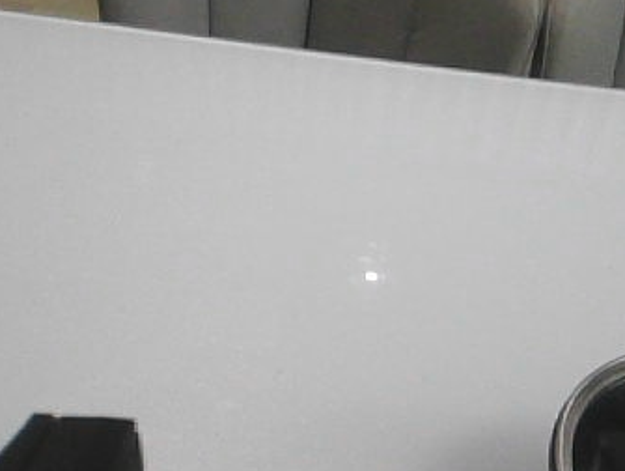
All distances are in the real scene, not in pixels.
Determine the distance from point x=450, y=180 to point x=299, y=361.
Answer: 0.245 metres
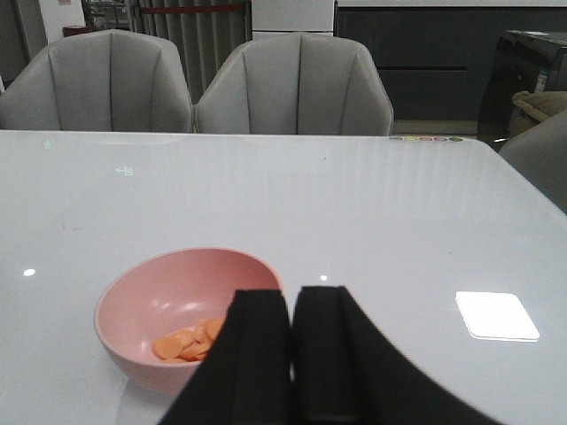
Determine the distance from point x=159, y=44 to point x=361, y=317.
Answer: 1.182 metres
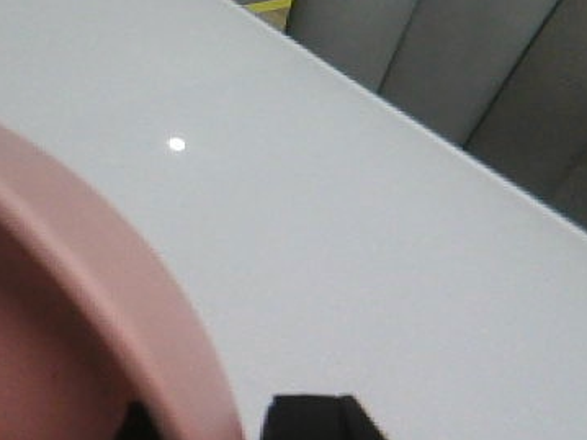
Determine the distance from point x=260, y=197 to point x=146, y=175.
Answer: 0.078 metres
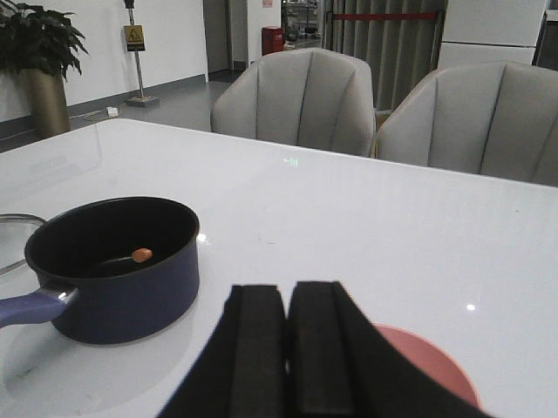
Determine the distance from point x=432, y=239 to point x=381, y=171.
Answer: 0.256 metres
